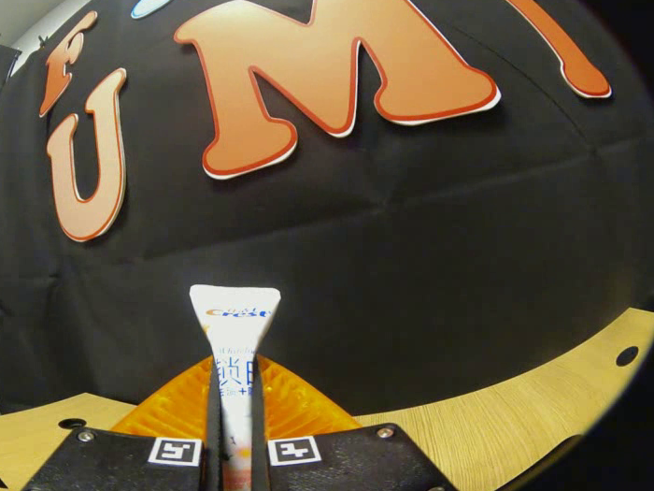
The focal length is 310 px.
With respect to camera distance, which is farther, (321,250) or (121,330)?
(121,330)

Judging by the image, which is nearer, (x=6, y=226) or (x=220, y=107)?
(x=220, y=107)

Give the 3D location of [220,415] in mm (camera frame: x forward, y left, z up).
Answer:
(94, 35, -77)

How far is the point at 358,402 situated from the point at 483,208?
0.909 ft

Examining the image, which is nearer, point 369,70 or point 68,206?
point 369,70

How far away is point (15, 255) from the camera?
382 millimetres

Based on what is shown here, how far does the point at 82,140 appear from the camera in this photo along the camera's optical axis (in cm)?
36.0

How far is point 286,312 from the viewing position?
0.321 meters

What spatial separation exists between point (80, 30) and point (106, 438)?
910 mm

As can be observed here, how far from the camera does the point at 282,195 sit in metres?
0.304

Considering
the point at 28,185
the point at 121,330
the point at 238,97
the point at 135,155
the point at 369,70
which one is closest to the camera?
the point at 369,70

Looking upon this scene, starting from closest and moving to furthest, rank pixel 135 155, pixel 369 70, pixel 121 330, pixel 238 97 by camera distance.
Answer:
1. pixel 369 70
2. pixel 238 97
3. pixel 135 155
4. pixel 121 330

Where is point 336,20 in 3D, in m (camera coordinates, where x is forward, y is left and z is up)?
(0.261, -0.041, 0.294)

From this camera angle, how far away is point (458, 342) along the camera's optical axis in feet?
0.962

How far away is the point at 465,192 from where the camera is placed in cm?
27.3

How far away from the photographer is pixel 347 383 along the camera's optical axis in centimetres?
31.9

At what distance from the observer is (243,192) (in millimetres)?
311

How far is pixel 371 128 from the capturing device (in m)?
0.279

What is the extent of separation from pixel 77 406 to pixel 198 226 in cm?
49.4

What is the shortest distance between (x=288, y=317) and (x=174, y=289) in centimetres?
15.5

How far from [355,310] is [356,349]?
0.172ft

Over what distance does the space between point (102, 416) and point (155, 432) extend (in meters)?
0.490

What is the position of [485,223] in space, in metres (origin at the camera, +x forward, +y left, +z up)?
(0.274, -0.165, 0.021)
